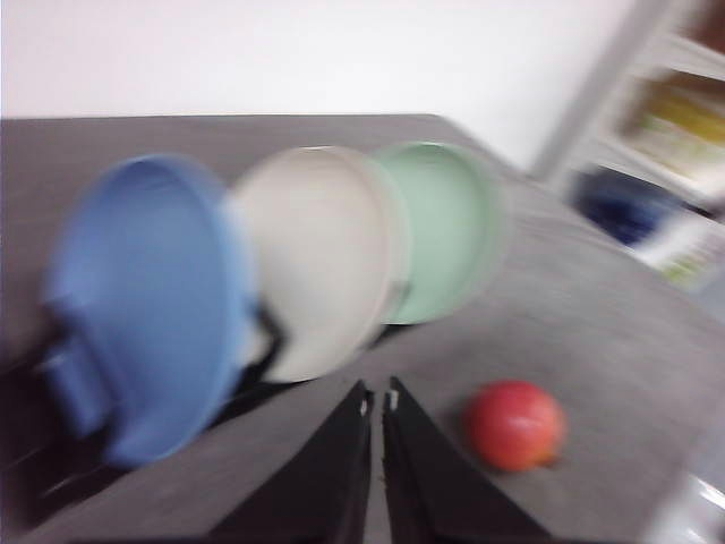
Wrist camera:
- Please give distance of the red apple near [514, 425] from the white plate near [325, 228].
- 0.241m.
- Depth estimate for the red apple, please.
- 0.447m.
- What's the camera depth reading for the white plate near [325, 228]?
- 0.469m.
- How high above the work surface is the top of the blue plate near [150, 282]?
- 0.188m.
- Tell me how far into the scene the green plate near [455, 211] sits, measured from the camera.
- 0.559m.
